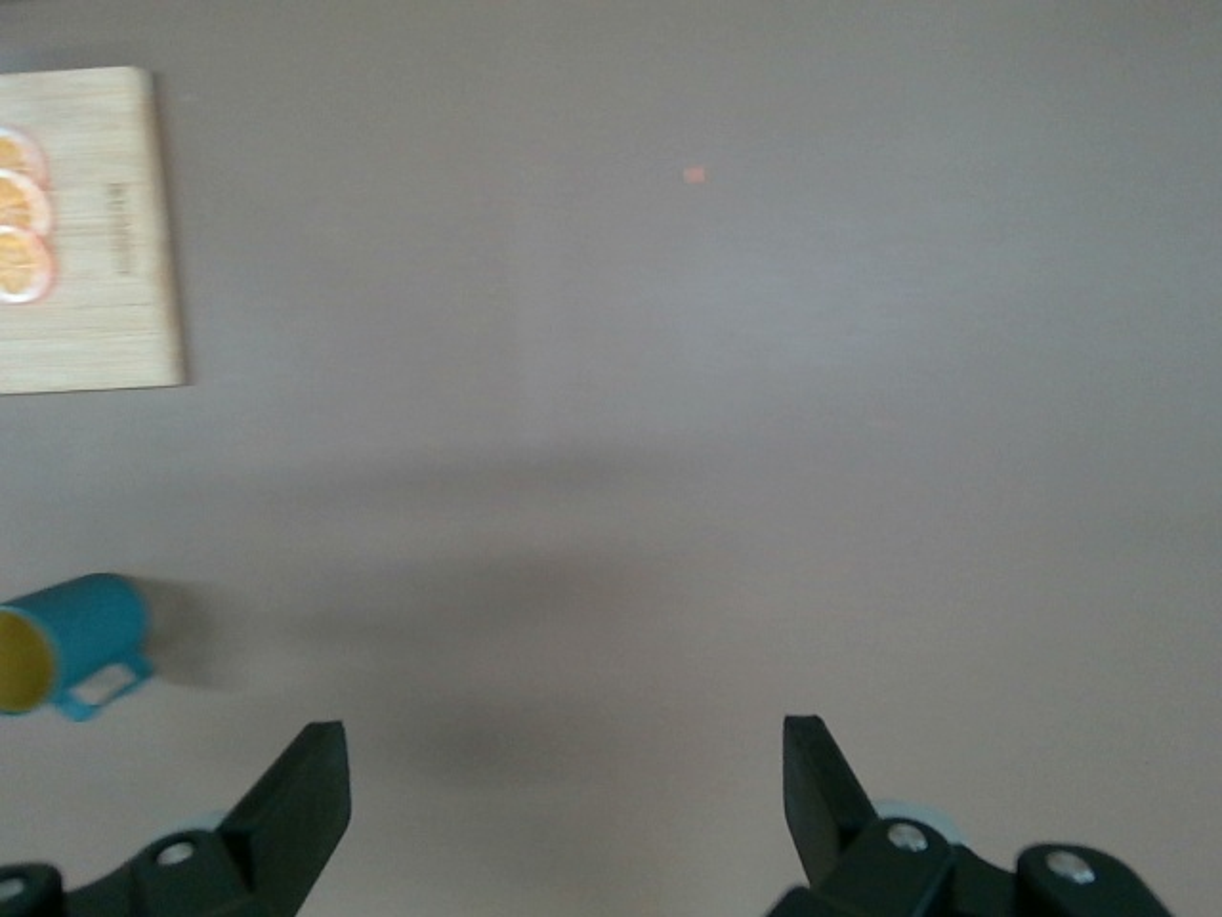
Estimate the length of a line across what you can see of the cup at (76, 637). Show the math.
Real span ≈ 10.6 cm
Endpoints: (76, 579), (76, 719)
Span in pixels = 719 − 579 = 140 px
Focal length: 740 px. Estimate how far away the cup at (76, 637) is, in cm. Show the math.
Distance = focal length × real span / span in pixels = 740 × 10.6 / 140 = 56.0 cm
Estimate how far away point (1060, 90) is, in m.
0.513
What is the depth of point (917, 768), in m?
0.585
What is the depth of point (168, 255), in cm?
56.7
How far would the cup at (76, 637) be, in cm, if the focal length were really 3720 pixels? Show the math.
Distance = focal length × real span / span in pixels = 3720 × 10.6 / 140 = 281.7 cm
